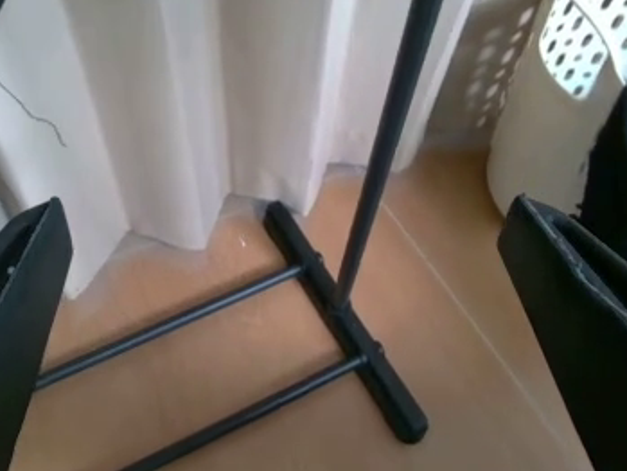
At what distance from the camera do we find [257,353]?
826 mm

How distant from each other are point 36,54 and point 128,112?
130mm

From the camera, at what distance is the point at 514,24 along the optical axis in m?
0.914

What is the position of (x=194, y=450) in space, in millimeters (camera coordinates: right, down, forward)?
(-155, 278, 739)

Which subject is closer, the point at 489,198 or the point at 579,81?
the point at 579,81

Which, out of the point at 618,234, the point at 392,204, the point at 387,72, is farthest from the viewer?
the point at 392,204

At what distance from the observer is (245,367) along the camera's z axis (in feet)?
2.667

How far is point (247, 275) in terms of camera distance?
0.901 m

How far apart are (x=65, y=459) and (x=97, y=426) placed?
0.055m

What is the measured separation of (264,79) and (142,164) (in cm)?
18.8

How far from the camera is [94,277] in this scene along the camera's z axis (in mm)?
865

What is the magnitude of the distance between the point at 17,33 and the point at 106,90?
0.440 ft

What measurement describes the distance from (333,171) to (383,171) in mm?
431

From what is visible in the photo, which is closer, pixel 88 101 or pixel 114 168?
pixel 88 101

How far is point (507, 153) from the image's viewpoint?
3.080ft

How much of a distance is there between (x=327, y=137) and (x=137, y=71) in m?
0.368

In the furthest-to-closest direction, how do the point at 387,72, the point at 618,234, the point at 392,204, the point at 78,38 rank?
the point at 392,204
the point at 387,72
the point at 618,234
the point at 78,38

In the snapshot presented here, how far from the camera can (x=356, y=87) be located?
0.882 m

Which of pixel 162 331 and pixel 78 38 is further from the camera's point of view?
pixel 162 331

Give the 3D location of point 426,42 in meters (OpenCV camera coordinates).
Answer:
(0.087, -0.153, 0.475)

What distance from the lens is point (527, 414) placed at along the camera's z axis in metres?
0.819

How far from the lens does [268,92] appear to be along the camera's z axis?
746mm

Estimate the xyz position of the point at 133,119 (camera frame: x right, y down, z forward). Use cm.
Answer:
(-21.0, -13.5, 66.3)
